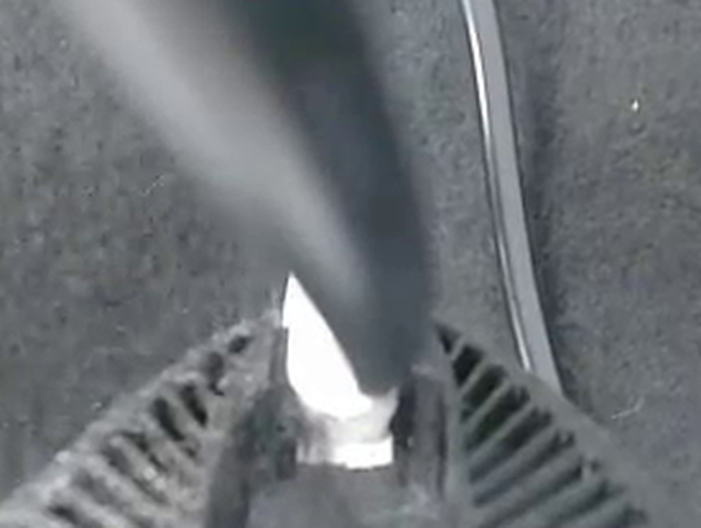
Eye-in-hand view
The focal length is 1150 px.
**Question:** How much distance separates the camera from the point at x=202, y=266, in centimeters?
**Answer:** 17.8

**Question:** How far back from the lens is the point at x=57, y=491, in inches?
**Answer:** 4.0

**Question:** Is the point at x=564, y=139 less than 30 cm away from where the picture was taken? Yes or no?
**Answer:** Yes

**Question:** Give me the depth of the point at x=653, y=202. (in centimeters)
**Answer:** 17.0

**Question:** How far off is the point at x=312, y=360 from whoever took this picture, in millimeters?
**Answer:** 118

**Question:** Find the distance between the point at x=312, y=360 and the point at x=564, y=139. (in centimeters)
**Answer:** 7.0

